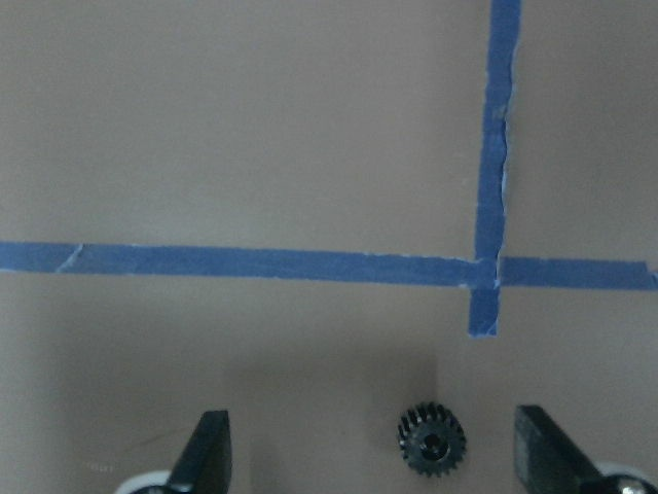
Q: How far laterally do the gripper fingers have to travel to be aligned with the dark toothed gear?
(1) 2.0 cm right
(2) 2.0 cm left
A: 1
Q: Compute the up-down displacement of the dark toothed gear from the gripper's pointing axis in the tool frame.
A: 0.4 cm down
